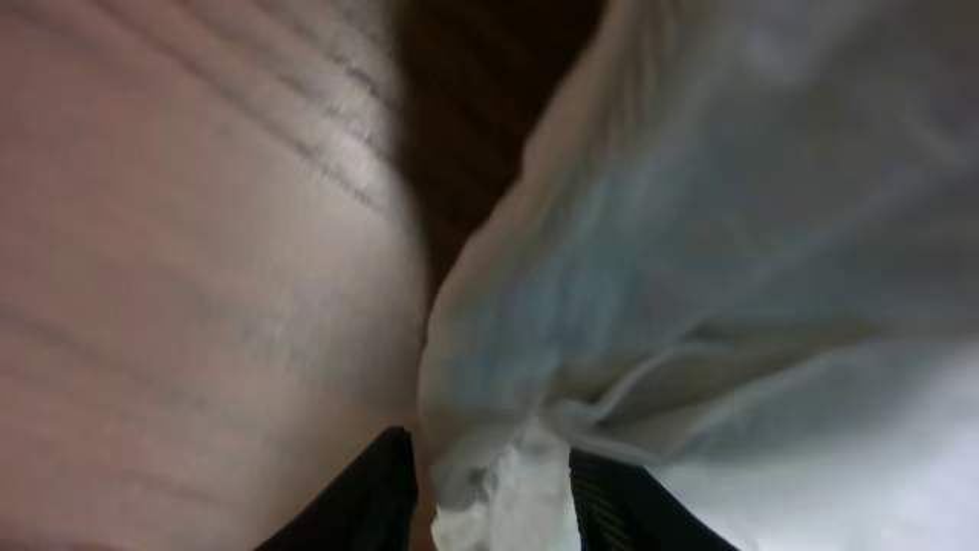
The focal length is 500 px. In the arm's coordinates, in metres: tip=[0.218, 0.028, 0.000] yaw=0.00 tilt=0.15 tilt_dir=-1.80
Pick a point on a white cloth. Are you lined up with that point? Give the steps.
White cloth: pixel (709, 300)
Where the gripper would land: (490, 410)
Error right in the image ~ 0.040 m
Error up in the image ~ 0.028 m
Image right, in the arm's axes = (cos(yaw), sin(yaw)) = (cos(0.00), sin(0.00)) = (1.000, 0.000)
Image up, in the arm's axes = (-sin(yaw), cos(yaw)) = (0.000, 1.000)
Move = error right * image right + error up * image up = 0.040 * (1.000, 0.000) + 0.028 * (0.000, 1.000) = (0.040, 0.028) m
Goal = tip + move = (0.218, 0.028) + (0.040, 0.028) = (0.258, 0.056) m
Length of the move = sqrt(0.040**2 + 0.028**2) = 0.049 m
Lined up (within 0.02 m)? 0.049 >= 0.02, so no
